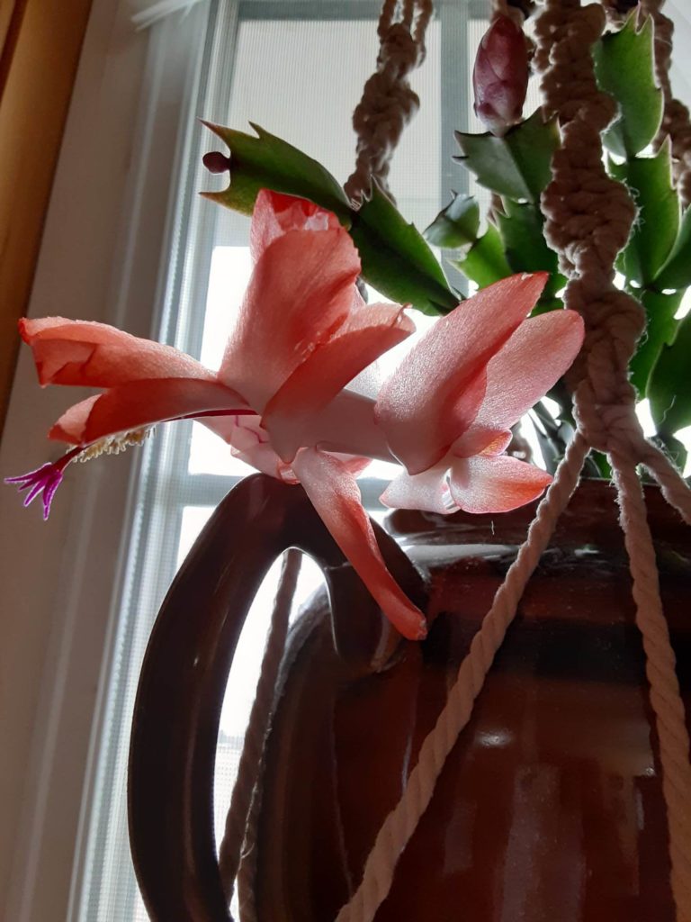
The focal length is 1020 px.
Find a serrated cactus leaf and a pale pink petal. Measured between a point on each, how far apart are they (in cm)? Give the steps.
Serrated cactus leaf: pixel (629, 85), depth ~ 21.1 cm
Pale pink petal: pixel (451, 372), depth ~ 13.7 cm
Offset across the image ~ 7.9 cm
Depth offset = 21.1 - 13.7 = 7.4 cm
Total distance = sqrt(offset across the image**2 + depth offset**2) = sqrt(7.9**2 + 7.4**2) = 10.8 cm
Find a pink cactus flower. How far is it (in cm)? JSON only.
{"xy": [316, 388], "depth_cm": 13.6}
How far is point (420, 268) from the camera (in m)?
0.201
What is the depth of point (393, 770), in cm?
14.0
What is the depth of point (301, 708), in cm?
15.2
